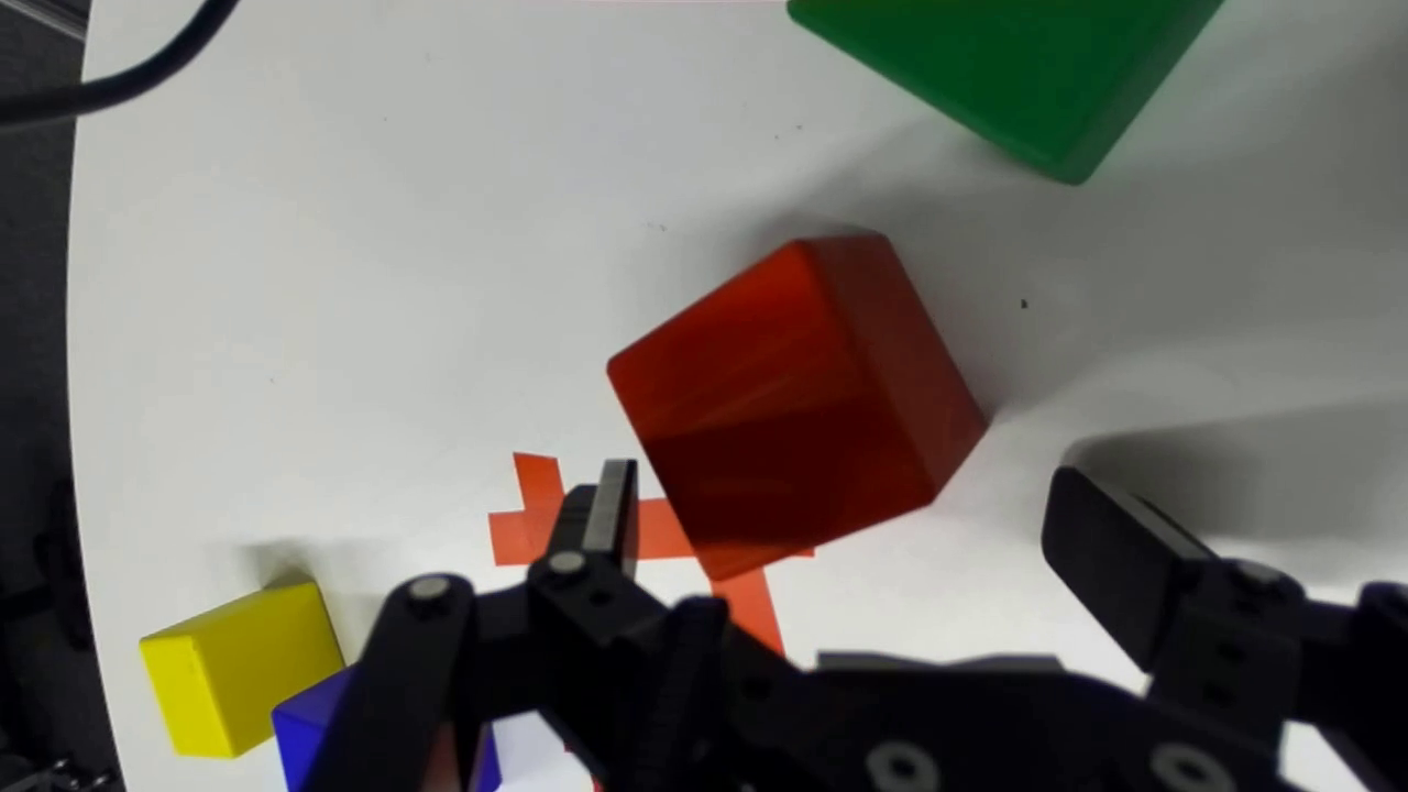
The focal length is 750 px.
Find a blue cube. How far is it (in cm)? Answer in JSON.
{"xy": [305, 713], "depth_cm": 24.9}
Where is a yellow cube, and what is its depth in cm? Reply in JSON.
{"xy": [251, 652], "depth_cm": 29.0}
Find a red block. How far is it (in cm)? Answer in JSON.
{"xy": [794, 394], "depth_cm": 12.8}
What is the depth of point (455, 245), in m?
0.24
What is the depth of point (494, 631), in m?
0.11
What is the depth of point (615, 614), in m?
0.10
